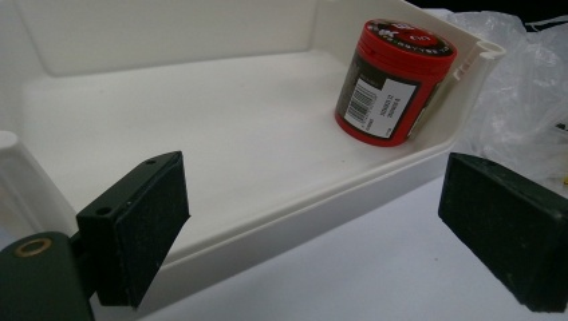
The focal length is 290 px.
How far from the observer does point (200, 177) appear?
0.579 ft

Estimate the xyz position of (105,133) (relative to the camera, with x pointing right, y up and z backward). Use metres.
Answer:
(-0.117, 0.018, -0.190)

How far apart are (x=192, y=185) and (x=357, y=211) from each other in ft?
0.326

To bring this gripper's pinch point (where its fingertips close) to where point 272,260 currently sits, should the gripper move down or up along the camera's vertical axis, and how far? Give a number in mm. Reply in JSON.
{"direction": "down", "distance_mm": 44}

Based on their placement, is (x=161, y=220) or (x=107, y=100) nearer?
(x=161, y=220)

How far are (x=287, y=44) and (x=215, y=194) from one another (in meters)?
0.209

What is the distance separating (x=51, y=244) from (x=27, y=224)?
0.032 metres

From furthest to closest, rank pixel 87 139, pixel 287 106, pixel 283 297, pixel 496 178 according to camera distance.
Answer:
1. pixel 287 106
2. pixel 87 139
3. pixel 283 297
4. pixel 496 178

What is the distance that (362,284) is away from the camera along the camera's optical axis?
148 mm

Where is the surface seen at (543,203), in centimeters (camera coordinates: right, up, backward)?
(5.7, -1.0, -6.3)

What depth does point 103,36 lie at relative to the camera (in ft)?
0.739

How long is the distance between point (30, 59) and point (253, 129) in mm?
168

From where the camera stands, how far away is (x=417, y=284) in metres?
0.152

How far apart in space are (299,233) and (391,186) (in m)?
0.069

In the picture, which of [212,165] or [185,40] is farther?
[185,40]

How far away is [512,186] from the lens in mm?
71

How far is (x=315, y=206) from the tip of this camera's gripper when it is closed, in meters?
0.039

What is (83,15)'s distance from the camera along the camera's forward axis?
0.692 ft

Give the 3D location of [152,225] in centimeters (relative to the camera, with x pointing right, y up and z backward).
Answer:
(-3.5, -1.7, -7.6)

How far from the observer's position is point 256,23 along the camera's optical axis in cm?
28.2

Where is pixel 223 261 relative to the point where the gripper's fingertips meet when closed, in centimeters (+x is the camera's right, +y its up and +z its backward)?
(-3.7, -3.8, -1.8)

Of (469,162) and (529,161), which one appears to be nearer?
(469,162)

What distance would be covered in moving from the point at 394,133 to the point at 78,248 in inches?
7.91

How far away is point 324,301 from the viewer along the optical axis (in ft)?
0.456

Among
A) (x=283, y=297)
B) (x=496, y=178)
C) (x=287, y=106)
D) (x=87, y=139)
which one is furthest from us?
(x=287, y=106)

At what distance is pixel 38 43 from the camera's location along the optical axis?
0.207 m

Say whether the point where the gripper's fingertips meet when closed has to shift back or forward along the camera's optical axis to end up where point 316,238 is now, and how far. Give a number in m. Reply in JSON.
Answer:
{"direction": "forward", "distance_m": 0.049}
